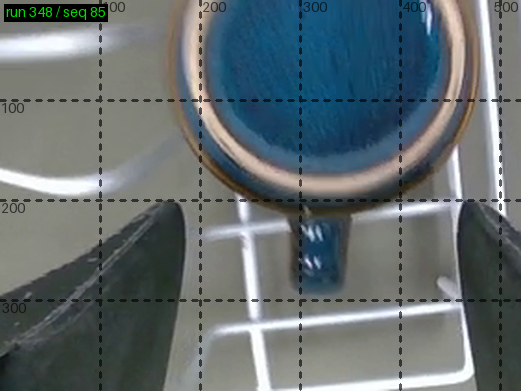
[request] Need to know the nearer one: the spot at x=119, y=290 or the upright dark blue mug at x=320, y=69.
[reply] spot at x=119, y=290
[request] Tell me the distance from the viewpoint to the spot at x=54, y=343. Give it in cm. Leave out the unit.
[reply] 8.5
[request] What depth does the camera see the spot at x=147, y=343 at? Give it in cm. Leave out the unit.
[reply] 12.5
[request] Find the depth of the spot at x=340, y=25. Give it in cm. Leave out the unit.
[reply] 13.7
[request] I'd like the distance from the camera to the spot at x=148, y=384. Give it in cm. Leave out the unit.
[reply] 12.6
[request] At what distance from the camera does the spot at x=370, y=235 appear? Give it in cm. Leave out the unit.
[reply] 23.5
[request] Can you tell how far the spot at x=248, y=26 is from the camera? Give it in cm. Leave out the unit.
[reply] 14.0
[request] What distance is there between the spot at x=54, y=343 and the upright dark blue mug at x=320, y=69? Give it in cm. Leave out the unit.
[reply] 7.6
